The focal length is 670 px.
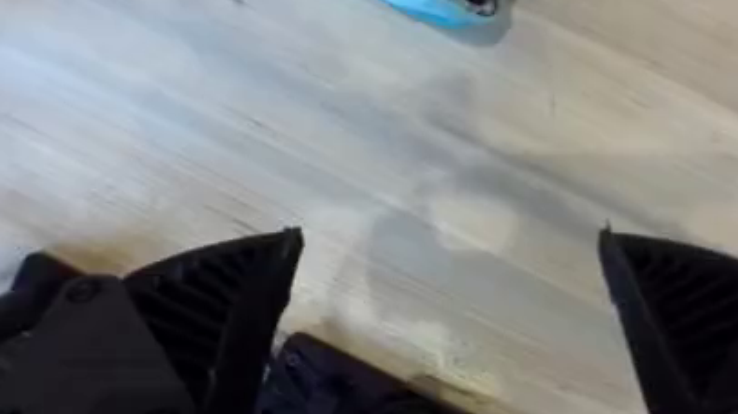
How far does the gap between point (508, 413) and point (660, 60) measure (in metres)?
0.241

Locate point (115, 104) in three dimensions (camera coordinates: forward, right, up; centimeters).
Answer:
(43.2, -15.6, 6.4)

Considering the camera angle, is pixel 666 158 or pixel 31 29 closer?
pixel 666 158

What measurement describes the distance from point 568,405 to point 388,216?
6.57 inches

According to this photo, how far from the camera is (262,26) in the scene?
41.5 centimetres

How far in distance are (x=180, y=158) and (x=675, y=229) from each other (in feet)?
1.022

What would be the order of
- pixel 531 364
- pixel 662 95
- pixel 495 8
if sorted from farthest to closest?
pixel 531 364 > pixel 662 95 > pixel 495 8

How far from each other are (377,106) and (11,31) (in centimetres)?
23.0

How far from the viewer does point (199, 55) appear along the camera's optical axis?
0.422m

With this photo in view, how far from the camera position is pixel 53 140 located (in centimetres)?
44.0

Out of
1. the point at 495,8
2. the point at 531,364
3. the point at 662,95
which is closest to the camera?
the point at 495,8

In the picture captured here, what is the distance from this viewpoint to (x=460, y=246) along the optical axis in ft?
1.360

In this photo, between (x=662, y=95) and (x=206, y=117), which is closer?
(x=662, y=95)

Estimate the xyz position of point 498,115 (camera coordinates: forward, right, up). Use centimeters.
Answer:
(40.3, 8.0, 5.7)

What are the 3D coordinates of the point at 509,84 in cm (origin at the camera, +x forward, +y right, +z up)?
(40.0, 8.7, 7.5)

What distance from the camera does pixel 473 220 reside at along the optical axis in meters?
0.412

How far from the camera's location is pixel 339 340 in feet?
1.415

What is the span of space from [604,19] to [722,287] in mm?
289

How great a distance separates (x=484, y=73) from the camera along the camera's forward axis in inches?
15.78

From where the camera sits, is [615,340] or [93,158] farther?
[93,158]

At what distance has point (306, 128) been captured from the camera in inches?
16.48

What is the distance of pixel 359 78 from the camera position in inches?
16.18

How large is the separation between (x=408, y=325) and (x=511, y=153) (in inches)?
5.02
